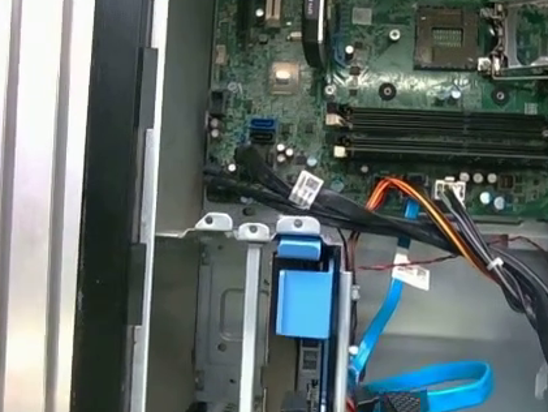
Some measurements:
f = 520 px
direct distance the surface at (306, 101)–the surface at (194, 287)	14.7 centimeters
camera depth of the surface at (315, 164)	34.3 centimeters
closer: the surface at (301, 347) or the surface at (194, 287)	The surface at (301, 347)
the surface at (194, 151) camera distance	32.0 centimeters
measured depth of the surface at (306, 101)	35.0 centimeters
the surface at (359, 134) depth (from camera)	33.9 centimeters
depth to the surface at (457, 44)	33.8 centimeters
